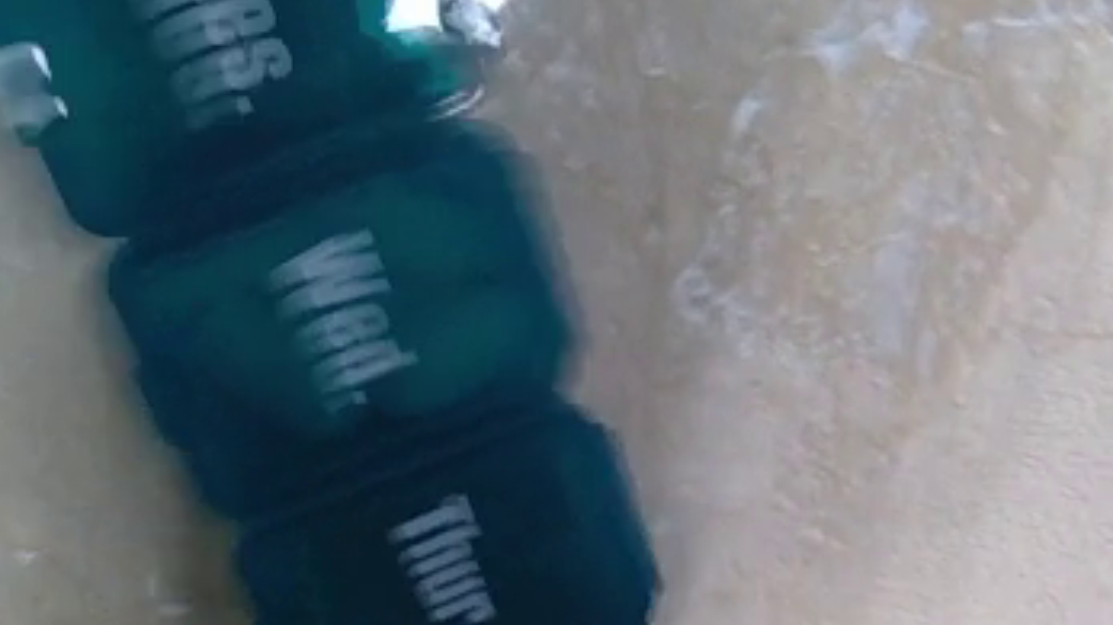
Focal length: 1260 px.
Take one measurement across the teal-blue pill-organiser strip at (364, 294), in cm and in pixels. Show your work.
True span ≈ 3.9 cm
Edges: (145, 399), (534, 215)
Span in the image = √((534 − 145)² + (399 − 215)²) = 430 px
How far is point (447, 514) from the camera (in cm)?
11.9
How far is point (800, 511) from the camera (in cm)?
16.3
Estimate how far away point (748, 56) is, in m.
0.139
